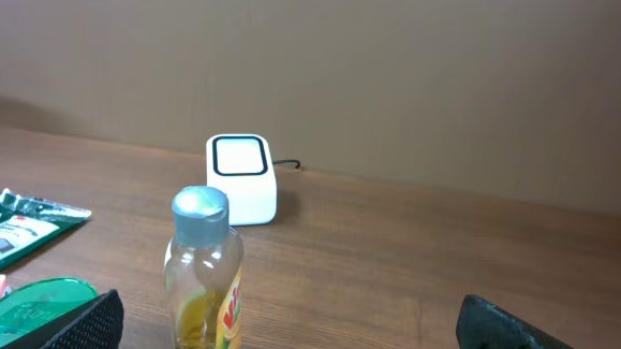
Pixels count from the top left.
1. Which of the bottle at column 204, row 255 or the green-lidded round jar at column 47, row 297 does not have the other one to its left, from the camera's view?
the green-lidded round jar
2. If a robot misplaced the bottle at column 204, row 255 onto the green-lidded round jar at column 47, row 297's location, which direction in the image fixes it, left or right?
right
